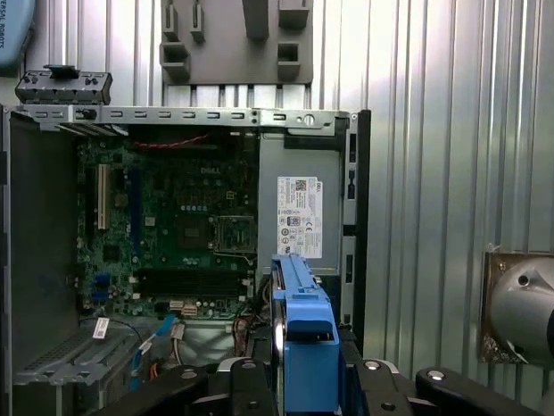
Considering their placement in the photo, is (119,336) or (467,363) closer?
(119,336)

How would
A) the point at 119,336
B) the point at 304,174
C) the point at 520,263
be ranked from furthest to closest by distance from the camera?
the point at 520,263, the point at 119,336, the point at 304,174

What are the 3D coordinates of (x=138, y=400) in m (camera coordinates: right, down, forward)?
(-0.036, 0.051, 0.091)

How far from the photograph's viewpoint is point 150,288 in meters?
0.475

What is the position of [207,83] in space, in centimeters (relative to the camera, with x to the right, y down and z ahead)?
(-9.5, -17.1, 48.4)

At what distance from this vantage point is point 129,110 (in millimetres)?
317

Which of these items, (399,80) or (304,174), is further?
(399,80)

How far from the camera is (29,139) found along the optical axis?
0.376m

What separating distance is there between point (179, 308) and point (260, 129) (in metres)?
0.278

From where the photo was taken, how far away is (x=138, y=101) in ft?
1.600

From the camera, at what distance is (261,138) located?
33.5 cm

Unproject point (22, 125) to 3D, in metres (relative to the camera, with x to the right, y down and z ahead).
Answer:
(-0.256, -0.083, 0.352)

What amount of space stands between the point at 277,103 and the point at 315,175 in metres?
0.195

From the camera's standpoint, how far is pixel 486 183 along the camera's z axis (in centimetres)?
49.5

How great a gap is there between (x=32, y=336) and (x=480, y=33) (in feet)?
2.228

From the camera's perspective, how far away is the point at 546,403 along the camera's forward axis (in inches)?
19.98

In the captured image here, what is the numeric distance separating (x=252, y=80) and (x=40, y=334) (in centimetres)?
40.4

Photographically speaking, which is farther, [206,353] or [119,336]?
[206,353]

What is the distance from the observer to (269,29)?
483mm

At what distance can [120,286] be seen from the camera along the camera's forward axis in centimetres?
47.8

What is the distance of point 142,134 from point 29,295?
0.733ft

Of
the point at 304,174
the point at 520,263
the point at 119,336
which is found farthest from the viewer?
the point at 520,263

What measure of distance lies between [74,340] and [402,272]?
1.466ft
